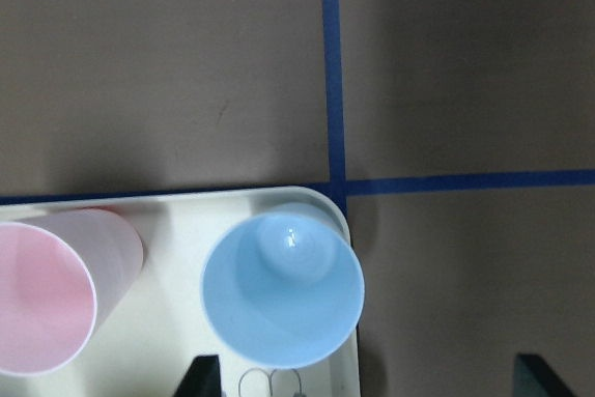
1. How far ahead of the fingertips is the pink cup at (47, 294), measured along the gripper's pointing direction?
Along the gripper's pointing direction, the pink cup at (47, 294) lies ahead of the fingertips by 11.4 cm.
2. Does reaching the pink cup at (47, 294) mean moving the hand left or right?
In the photo, the pink cup at (47, 294) is found to the left of the gripper.
